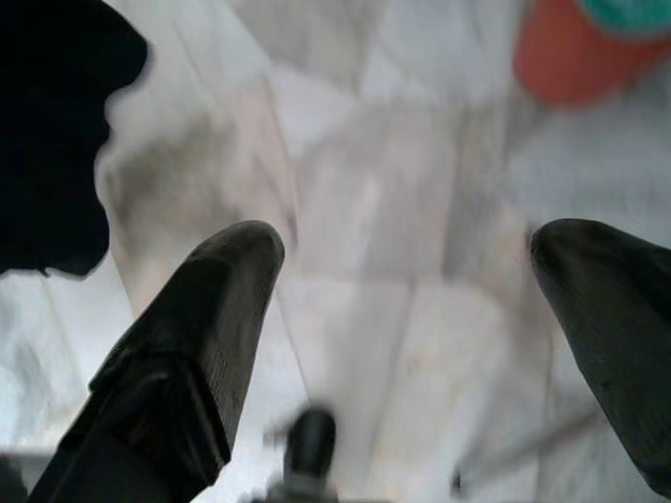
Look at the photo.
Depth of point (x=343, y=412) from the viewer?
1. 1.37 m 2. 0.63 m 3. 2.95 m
2. 0.63 m
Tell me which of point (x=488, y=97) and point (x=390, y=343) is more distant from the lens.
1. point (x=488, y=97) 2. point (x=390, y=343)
1. point (x=488, y=97)
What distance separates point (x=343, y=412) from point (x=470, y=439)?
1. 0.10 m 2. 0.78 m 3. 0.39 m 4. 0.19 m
4. 0.19 m
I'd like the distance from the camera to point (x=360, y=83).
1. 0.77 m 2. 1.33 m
1. 0.77 m
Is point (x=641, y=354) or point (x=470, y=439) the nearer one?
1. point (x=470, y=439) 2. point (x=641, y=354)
2. point (x=641, y=354)
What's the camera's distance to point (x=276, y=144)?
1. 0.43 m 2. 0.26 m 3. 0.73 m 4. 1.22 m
3. 0.73 m
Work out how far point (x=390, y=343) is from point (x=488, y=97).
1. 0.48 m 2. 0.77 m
1. 0.48 m
